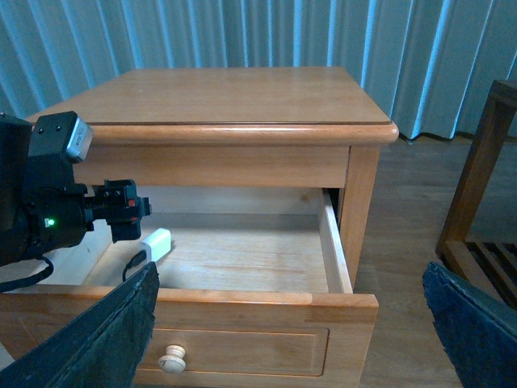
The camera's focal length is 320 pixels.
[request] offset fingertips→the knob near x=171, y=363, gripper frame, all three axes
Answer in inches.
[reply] 3.5 inches left, then 8.2 inches down, then 4.0 inches forward.
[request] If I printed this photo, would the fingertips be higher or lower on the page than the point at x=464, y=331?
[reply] Higher.
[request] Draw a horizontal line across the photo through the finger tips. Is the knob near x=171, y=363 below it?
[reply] Yes.
